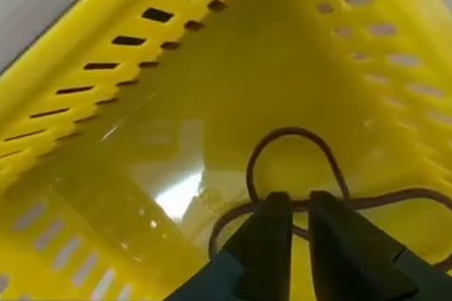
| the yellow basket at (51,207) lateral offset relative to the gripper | 7.0 cm to the left |
